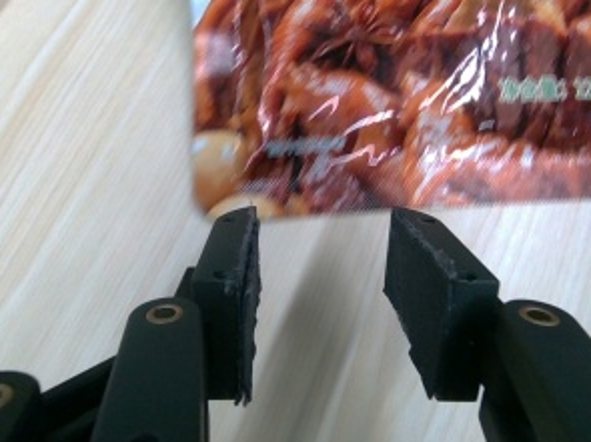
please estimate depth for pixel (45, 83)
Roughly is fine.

16 centimetres

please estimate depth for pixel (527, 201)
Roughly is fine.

14 centimetres

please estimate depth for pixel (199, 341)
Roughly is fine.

6 centimetres

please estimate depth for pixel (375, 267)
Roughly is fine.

14 centimetres

